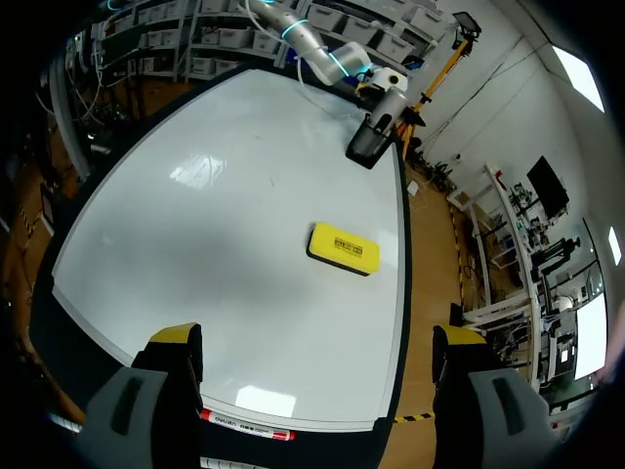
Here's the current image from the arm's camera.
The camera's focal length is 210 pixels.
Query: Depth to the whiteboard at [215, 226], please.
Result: Roughly 26.5 centimetres.
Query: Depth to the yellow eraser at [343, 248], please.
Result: Roughly 29.2 centimetres.
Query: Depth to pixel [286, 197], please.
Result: Roughly 33.0 centimetres.
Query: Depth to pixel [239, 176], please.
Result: Roughly 31.7 centimetres.
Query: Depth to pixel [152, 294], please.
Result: Roughly 19.0 centimetres.
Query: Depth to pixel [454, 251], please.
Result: Roughly 179.5 centimetres.
